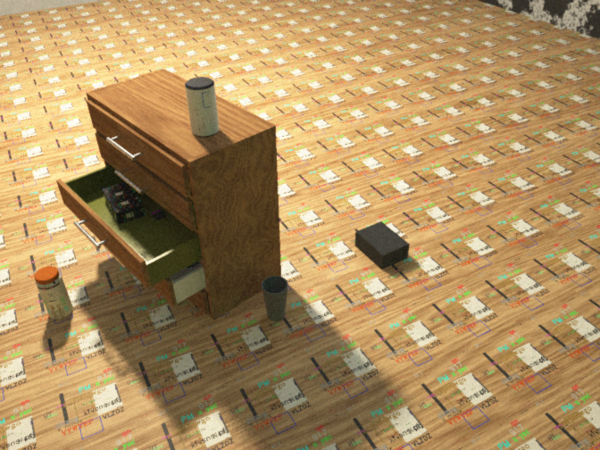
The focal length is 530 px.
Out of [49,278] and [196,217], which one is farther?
[49,278]

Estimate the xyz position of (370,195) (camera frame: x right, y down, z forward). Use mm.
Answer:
(250, -107, 1918)

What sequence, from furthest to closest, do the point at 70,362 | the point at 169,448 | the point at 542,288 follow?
the point at 542,288
the point at 70,362
the point at 169,448

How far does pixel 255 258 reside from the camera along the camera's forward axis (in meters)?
1.449

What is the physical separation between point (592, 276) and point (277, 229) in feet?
3.044

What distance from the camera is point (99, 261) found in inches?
64.62

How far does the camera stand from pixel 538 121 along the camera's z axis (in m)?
2.355

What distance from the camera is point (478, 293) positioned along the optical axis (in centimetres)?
152.5

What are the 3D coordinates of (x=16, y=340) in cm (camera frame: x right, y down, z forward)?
(-75.1, 30.6, 139.0)

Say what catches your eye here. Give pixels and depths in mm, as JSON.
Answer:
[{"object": "box", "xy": [381, 245], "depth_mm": 1606}, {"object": "jar", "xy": [54, 292], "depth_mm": 1388}, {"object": "cup", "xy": [275, 299], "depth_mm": 1379}]

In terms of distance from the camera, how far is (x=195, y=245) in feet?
4.252

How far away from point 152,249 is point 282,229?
517 millimetres

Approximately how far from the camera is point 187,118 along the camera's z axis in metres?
1.311

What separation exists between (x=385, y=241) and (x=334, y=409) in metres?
0.569

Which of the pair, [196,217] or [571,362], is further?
[571,362]

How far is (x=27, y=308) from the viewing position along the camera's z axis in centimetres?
148.2

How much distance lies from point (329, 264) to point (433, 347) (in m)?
0.403

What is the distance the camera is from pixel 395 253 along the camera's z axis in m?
1.594
